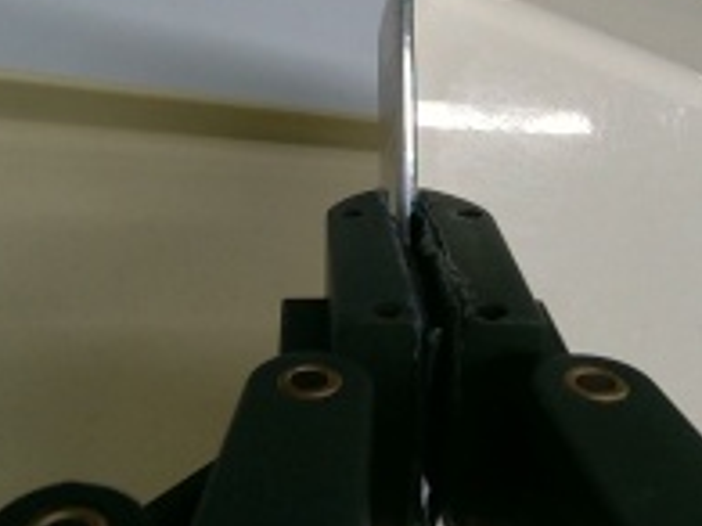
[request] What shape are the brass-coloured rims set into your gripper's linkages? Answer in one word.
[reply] Round
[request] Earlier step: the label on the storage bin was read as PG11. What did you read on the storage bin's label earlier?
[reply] It read PG11.
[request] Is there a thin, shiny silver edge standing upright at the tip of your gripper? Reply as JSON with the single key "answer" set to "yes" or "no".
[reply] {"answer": "yes"}
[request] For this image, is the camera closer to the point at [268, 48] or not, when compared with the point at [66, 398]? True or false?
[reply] False
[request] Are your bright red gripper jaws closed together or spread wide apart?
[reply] Your gripper jaws are black, not bright red, and they are nearly closed together.
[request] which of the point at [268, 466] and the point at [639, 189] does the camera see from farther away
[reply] point at [639, 189]
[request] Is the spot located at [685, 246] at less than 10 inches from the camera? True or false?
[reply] True
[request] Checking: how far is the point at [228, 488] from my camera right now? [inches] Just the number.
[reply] 2.3
